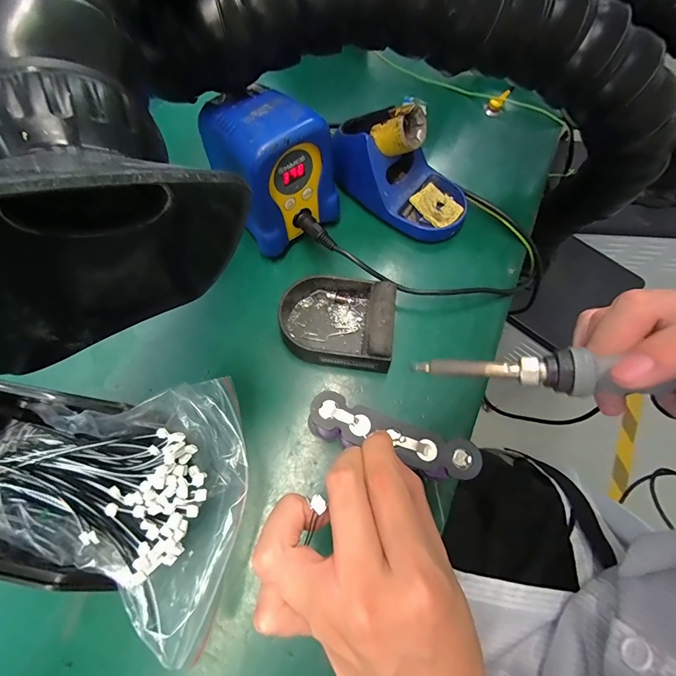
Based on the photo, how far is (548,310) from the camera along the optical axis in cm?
75.9

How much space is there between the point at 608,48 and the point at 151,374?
466 mm

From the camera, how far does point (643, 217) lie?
77.6 centimetres

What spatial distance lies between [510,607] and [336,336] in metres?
0.309

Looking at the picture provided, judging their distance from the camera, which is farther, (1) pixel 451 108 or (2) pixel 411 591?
(1) pixel 451 108

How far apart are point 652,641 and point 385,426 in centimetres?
22.9

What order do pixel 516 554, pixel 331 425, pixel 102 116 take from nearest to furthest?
pixel 102 116 < pixel 331 425 < pixel 516 554

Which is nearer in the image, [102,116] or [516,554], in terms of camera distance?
[102,116]

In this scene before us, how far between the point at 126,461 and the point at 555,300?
802 mm

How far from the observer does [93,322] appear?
0.227 metres

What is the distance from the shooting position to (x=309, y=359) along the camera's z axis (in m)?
0.323

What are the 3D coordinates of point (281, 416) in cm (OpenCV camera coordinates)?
(-4.8, 6.7, 30.4)

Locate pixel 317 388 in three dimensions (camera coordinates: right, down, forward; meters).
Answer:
(-0.018, 0.044, 0.312)

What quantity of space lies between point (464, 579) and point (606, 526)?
0.189m

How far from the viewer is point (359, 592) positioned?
142 millimetres

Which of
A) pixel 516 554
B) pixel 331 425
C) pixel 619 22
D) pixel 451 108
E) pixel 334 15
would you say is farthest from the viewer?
pixel 451 108

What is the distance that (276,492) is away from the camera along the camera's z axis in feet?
0.919

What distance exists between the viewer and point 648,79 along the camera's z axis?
30.5 centimetres

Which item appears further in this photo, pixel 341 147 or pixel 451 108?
pixel 451 108

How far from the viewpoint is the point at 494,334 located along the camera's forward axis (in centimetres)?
33.5

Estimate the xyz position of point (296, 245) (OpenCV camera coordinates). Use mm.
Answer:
(-42, -94, 364)

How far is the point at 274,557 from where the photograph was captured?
142 millimetres

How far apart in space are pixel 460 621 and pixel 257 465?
185 mm
